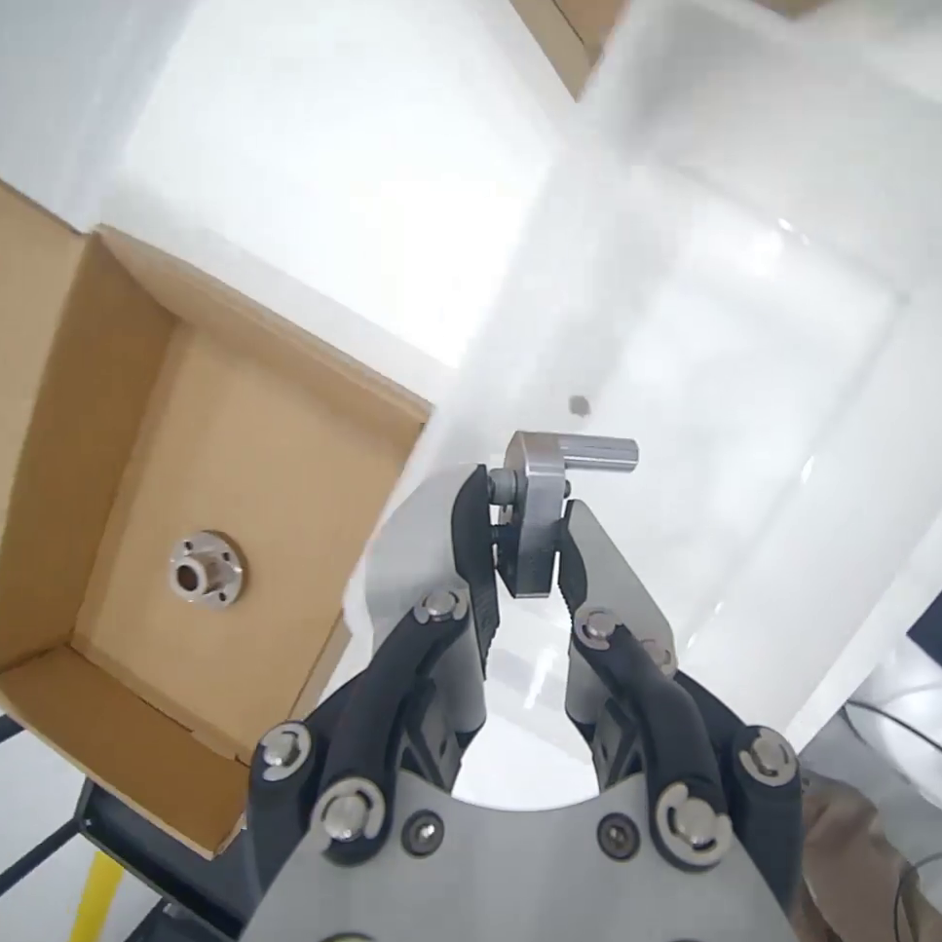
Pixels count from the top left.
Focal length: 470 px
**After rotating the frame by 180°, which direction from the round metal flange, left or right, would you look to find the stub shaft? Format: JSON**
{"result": "left"}

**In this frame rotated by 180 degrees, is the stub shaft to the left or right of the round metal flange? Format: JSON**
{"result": "left"}

